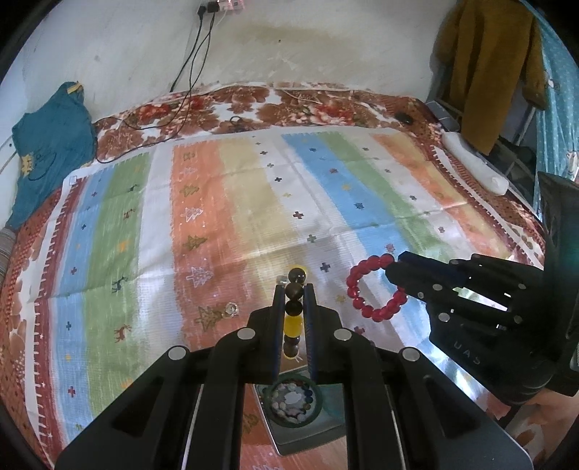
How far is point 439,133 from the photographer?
0.838 metres

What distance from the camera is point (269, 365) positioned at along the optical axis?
0.067m

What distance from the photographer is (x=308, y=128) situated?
68.0cm

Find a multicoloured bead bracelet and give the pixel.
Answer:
(290, 401)

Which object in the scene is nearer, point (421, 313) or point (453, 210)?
point (421, 313)

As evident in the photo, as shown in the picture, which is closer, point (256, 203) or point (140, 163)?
point (256, 203)

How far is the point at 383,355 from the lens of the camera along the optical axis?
0.225 feet

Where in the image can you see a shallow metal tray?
(308, 438)

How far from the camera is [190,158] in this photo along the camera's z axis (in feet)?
1.615

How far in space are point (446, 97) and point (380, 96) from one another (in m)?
0.456

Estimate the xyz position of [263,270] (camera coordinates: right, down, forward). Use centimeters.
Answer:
(-4.6, 4.8, 33.7)

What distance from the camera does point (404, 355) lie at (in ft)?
0.207

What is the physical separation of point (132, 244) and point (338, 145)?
0.601m

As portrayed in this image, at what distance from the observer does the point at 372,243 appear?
39.6cm

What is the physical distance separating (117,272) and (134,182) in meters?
0.249

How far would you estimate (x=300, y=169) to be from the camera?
51.4 centimetres

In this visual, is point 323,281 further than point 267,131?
No

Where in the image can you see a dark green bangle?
(318, 405)

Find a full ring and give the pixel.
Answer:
[373, 289]

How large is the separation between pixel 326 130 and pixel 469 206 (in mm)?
551

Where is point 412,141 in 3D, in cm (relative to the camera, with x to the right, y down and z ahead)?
(47.5, -39.0, 73.5)
